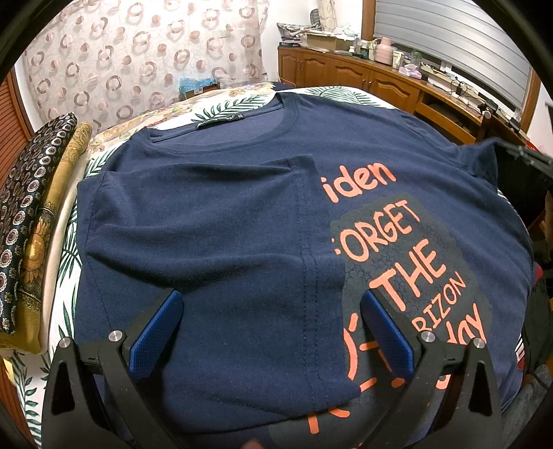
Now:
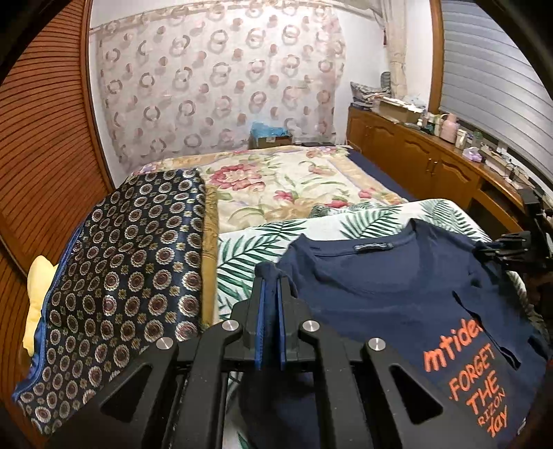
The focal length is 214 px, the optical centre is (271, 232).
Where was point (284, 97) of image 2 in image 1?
[208, 49]
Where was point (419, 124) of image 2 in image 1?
[351, 51]
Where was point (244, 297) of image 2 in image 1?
hidden
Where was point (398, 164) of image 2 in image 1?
hidden
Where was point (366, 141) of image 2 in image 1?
[299, 75]
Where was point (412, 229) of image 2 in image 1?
[278, 102]
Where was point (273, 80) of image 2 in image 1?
[195, 35]
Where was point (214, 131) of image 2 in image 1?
[144, 97]
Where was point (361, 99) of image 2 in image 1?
[289, 37]
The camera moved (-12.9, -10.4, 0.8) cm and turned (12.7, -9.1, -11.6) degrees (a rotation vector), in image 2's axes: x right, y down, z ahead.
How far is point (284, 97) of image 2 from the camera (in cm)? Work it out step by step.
In image 1: (208, 49)
Lens distortion: too large to triangulate
Depth ≈ 158.8 cm
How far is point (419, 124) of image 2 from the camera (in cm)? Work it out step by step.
In image 1: (351, 51)
Lens distortion: too large to triangulate
Depth ≈ 124.0 cm
